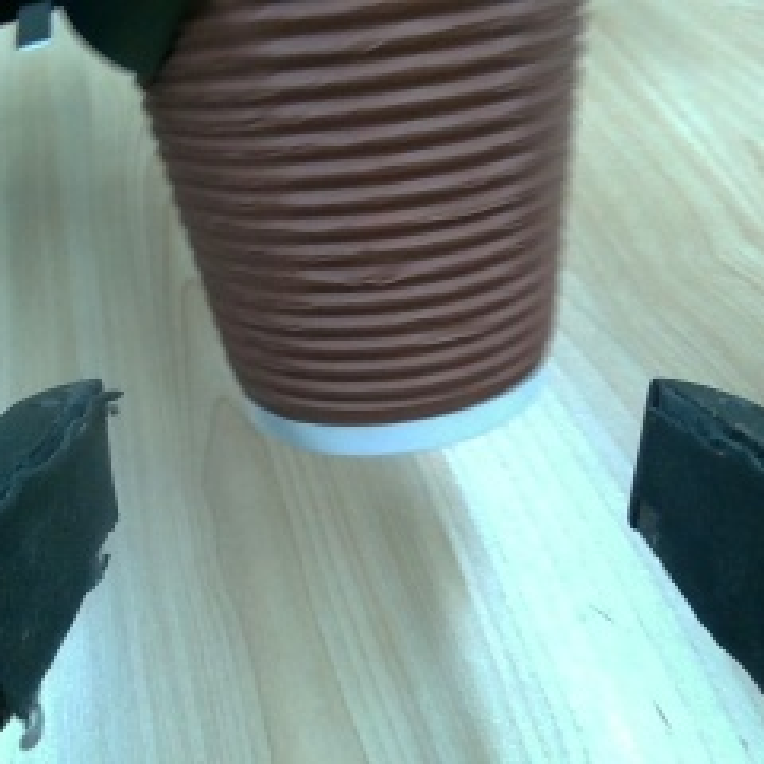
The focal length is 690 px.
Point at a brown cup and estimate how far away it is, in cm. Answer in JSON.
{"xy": [361, 119], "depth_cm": 8.7}
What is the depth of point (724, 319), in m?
0.223
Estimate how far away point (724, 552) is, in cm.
7.7
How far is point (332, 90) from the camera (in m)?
0.086
